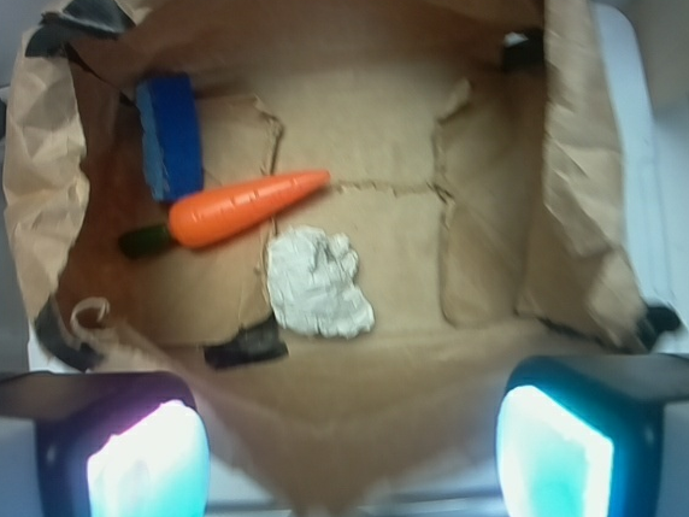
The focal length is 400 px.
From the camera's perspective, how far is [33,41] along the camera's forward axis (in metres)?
0.132

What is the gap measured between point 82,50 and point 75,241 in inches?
3.32

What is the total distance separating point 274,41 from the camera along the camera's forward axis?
8.94 inches

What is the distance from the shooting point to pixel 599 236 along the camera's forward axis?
0.133 m

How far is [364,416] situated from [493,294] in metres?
0.107

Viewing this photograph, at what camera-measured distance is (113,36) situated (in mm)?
143

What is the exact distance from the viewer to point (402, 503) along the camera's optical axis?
0.232 m

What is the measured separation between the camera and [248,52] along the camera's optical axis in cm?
23.1

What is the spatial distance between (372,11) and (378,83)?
1.66 inches

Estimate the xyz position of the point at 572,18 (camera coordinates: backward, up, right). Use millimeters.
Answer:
(-114, 72, 69)

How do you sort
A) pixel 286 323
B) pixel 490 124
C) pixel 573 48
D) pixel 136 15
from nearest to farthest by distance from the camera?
pixel 573 48
pixel 136 15
pixel 286 323
pixel 490 124

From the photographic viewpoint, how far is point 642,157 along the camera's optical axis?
0.783 feet

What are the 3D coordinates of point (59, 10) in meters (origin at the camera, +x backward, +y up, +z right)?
(-0.134, 0.094, -0.107)

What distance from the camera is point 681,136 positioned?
24.0 centimetres

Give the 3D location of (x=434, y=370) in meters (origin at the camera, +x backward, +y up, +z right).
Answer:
(-0.212, -0.060, 0.048)

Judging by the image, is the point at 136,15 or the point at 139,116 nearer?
the point at 136,15

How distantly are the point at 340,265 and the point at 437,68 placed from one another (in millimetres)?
136

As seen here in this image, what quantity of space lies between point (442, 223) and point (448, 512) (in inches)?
6.82

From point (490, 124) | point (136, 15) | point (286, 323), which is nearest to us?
point (136, 15)

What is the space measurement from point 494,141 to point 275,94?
13.7 cm

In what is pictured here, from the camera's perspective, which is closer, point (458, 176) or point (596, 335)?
point (596, 335)

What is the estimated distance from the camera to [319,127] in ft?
0.802
